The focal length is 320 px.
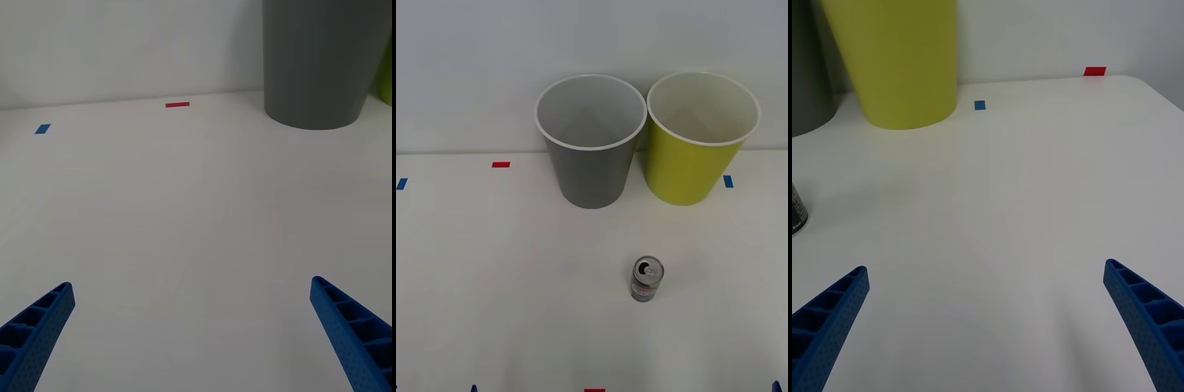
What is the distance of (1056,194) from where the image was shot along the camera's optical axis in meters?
0.368

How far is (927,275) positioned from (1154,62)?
24.91 inches

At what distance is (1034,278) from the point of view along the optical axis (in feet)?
0.927

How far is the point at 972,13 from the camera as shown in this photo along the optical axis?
55.0 centimetres

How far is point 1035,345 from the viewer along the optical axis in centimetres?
23.9

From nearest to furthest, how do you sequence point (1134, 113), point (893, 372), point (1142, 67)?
1. point (893, 372)
2. point (1134, 113)
3. point (1142, 67)

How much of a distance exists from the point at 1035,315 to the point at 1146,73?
608 mm

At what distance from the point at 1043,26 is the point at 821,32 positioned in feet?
1.292

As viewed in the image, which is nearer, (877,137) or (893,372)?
(893,372)

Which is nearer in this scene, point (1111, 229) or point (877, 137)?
point (1111, 229)

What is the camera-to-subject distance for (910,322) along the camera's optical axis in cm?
25.4

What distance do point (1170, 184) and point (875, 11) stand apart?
408mm

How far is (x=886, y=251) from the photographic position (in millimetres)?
308

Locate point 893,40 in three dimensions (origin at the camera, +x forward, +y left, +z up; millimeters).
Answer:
(399, 121, 200)

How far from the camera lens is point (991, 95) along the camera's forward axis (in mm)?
592

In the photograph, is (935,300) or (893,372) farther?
(935,300)

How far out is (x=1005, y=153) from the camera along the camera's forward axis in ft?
1.436

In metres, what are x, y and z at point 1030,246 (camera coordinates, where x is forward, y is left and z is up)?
(0.310, -0.040, -0.048)

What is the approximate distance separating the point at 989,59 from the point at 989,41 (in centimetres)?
3.4

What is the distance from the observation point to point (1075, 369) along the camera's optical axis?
0.226 m

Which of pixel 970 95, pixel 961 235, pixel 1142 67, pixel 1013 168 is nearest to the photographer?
pixel 961 235

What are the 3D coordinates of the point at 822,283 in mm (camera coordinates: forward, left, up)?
(282, 145, -76)

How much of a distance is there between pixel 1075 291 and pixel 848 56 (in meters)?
0.413
